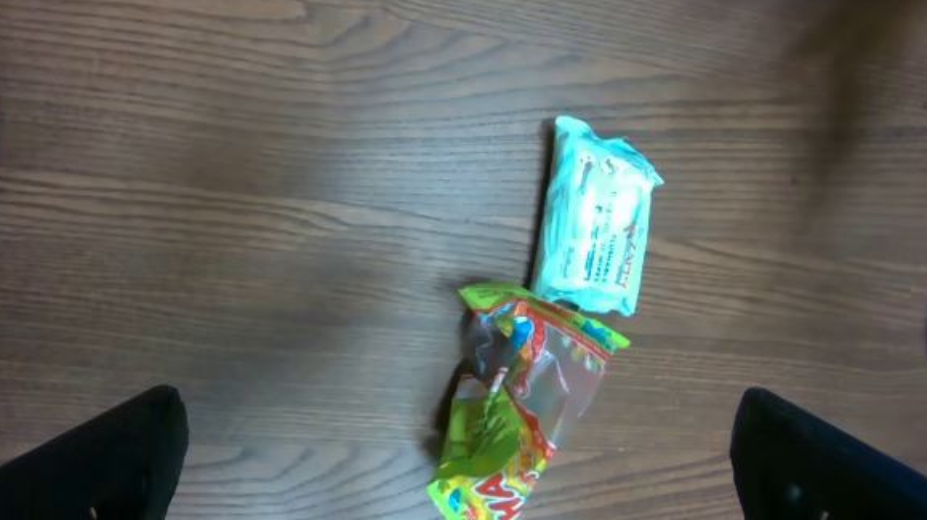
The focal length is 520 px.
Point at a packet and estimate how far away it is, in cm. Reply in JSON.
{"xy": [604, 178], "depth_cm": 33.6}
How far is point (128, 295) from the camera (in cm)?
31.4
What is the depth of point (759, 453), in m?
0.079
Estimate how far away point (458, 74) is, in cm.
34.6
